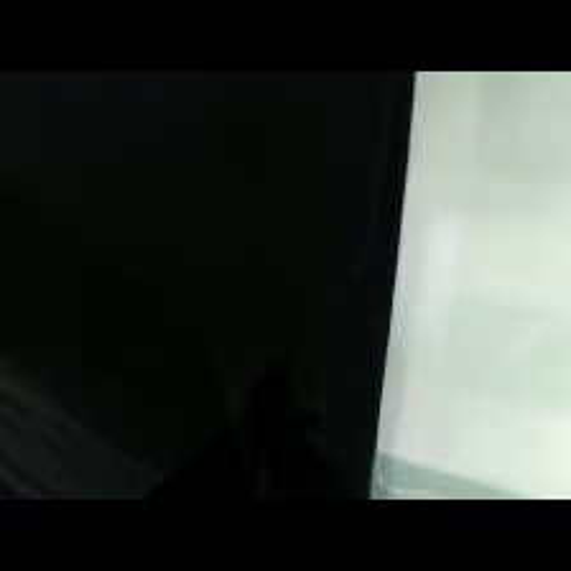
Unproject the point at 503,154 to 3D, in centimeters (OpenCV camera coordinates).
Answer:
(7.4, -4.7, 17.0)

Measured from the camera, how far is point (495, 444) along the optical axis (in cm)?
22.2

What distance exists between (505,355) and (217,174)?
0.12 meters

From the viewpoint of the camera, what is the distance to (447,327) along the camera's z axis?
0.679 ft

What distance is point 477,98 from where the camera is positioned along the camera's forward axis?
16.6 centimetres

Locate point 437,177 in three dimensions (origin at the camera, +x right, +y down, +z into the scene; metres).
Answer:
(0.059, -0.044, 0.182)

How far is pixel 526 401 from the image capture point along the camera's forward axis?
206mm

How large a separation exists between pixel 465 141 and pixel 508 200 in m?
0.02

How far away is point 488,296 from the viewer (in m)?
0.19

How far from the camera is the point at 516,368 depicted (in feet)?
0.66

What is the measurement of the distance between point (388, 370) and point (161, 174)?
0.389 feet

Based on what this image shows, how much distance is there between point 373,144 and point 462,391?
97 millimetres

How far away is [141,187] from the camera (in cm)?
23.8

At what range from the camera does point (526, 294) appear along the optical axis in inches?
7.37

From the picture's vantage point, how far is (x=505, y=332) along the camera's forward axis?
197 millimetres

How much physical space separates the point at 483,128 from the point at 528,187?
2.2cm

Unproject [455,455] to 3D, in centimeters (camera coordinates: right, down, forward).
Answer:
(8.3, 5.5, 23.4)

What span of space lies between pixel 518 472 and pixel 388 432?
1.99 inches
